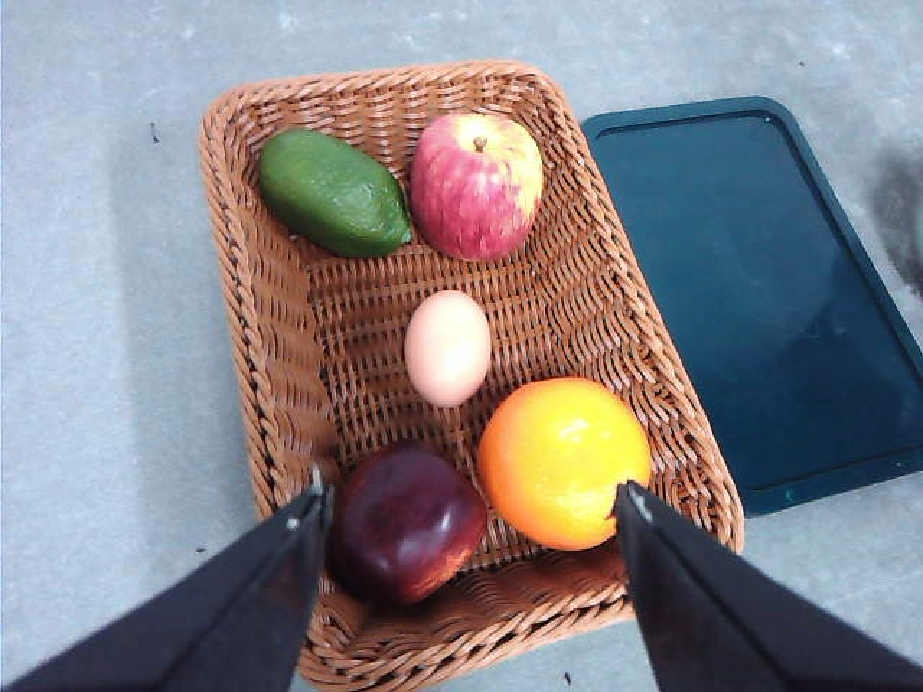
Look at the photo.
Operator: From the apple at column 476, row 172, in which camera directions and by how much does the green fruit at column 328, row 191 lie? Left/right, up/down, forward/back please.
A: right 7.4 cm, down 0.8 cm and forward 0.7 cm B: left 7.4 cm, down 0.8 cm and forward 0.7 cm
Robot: B
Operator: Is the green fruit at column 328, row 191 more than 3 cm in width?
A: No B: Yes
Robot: B
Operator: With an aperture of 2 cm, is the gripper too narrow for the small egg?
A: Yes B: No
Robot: A
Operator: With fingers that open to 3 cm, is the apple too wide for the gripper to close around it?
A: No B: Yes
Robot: B
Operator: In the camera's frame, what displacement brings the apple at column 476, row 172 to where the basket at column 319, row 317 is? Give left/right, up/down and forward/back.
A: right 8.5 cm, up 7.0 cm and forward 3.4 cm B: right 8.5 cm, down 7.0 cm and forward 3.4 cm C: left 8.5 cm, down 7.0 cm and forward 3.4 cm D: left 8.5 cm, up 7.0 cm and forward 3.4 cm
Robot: C
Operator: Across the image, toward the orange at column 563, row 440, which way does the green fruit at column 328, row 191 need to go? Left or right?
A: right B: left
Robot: A
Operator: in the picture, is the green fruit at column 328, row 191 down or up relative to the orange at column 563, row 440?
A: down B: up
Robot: B
